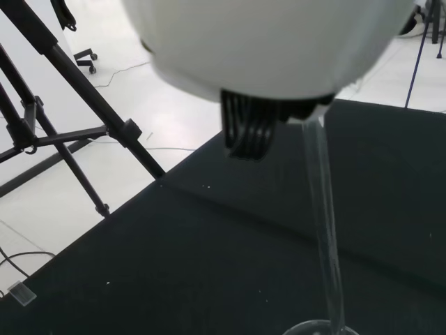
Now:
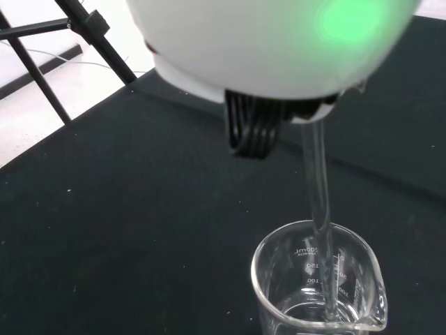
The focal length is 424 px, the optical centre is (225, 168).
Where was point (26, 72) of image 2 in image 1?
[57, 152]
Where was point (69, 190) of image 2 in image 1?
[108, 283]
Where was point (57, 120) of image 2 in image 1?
[85, 197]
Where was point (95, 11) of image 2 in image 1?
[130, 120]
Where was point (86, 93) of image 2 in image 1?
[112, 170]
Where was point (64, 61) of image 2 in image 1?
[91, 141]
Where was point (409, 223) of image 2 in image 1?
[414, 312]
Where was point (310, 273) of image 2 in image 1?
out of view
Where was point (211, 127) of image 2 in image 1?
[233, 219]
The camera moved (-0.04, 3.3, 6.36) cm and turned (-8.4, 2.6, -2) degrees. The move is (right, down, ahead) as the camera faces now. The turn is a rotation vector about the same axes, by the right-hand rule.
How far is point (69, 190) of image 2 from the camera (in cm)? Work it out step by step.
Same point in image 1: (108, 283)
Lens distortion: small
Without the rotation = (108, 283) rotated by (8.4, -2.6, 2) degrees = (88, 215)
Disparity in y = 215 − 190 = 25 px
Pixels from centre = 215 − 168 = 47 px
Depth = (focal length × move down − pixels from centre × move ahead) ÷ disparity = (424 × 3.3 − 47 × 6.36) ÷ 25 = (1399.2 − 298.92) ÷ 25 = 1100.28 ÷ 25 = 44.0 cm
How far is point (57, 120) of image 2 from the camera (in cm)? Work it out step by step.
Same point in image 1: (85, 197)
Lens distortion: small
Without the rotation = (85, 197) rotated by (8.4, -2.6, 2) degrees = (63, 129)
Disparity in y = 129 − 120 = 9 px, too small to triangulate
Depth ≈ 186.9 cm
